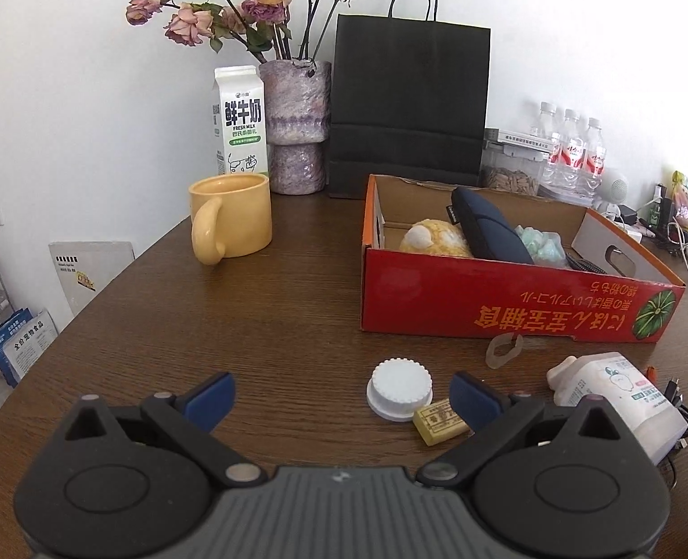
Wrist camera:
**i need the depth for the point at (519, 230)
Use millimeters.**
around 314 millimeters

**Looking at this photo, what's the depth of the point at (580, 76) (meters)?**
around 0.483 meters

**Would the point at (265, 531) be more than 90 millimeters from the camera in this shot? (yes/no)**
no

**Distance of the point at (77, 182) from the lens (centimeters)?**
around 70.2 centimeters

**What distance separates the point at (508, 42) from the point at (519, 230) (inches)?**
around 18.8 inches

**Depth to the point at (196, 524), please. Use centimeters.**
around 4.0 centimeters

